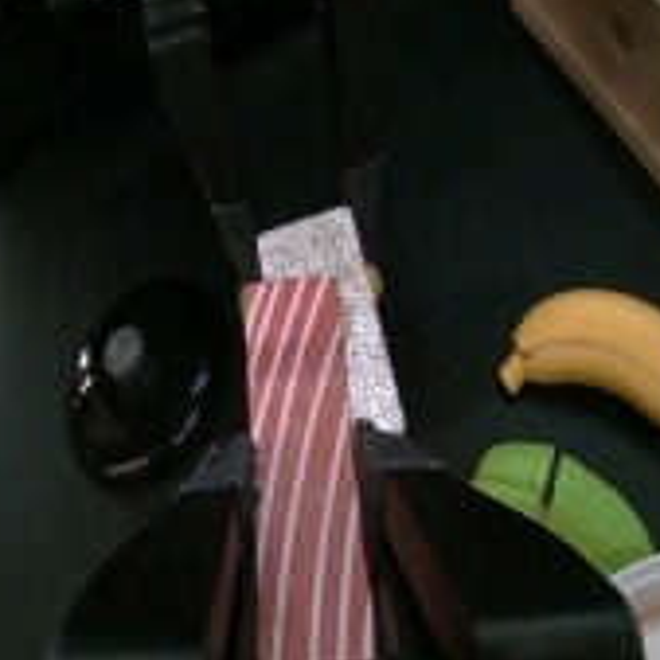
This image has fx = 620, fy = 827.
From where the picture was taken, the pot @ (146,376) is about 36.4 cm away.
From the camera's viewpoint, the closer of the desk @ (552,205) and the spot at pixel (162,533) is the spot at pixel (162,533).
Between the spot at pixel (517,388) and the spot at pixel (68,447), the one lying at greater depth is the spot at pixel (68,447).
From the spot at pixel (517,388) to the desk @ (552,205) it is 9.6 cm.
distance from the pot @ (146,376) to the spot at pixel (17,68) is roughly 41.2 cm
